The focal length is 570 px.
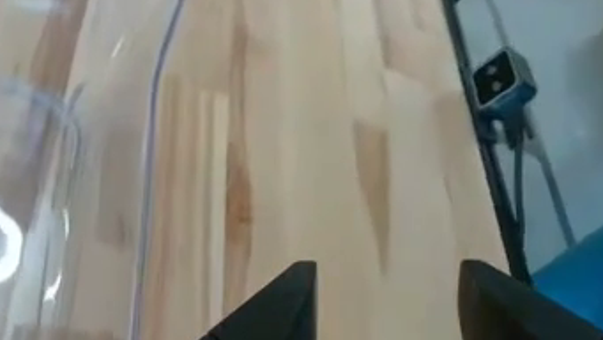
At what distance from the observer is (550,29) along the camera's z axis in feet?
9.89

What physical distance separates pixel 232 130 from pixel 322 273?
0.329ft

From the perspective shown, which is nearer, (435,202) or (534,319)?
(534,319)

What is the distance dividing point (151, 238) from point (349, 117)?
18.0 centimetres

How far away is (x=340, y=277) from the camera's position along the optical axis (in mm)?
331

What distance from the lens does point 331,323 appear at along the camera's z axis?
31.2cm

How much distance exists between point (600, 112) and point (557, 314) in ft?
10.26

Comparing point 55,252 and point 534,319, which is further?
point 55,252

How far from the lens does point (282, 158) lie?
0.35m

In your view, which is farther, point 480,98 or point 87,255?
point 480,98

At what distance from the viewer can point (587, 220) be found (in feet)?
7.21

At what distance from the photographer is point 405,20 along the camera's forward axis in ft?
1.73

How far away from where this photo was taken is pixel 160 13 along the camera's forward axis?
36.5 centimetres

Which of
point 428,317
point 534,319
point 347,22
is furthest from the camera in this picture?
point 347,22

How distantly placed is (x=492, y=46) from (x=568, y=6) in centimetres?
119.3

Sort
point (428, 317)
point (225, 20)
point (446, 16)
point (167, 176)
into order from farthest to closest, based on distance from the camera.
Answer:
point (446, 16)
point (225, 20)
point (428, 317)
point (167, 176)

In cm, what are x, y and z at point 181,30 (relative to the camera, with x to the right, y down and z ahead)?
(-7.4, -8.7, 36.7)

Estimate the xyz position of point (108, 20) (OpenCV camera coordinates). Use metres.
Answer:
(-0.110, -0.086, 0.341)

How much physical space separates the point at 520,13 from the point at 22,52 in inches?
118.03

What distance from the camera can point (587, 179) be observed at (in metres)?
2.38

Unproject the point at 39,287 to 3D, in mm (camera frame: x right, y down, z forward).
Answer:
(-109, 49, 245)

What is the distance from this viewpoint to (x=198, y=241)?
29.5 cm

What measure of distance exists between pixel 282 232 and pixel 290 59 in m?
0.14
